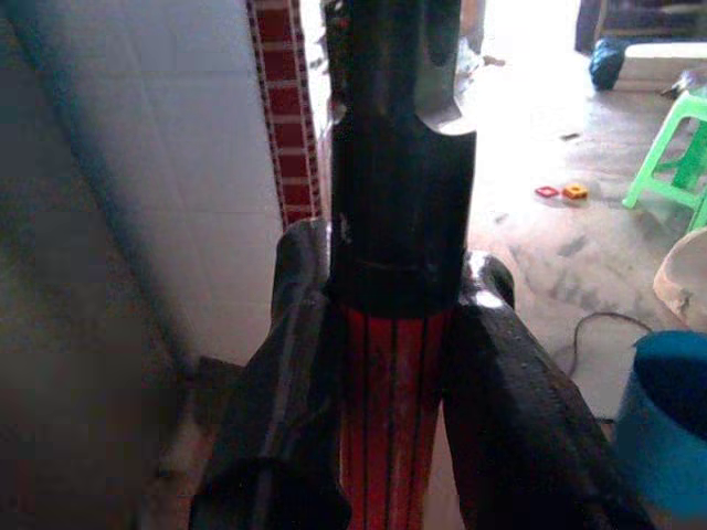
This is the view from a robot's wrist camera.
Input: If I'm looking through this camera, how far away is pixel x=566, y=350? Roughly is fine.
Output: 1109 millimetres
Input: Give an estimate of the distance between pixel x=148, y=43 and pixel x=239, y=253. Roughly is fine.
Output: 355 millimetres
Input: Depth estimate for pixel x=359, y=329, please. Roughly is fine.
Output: 77 millimetres
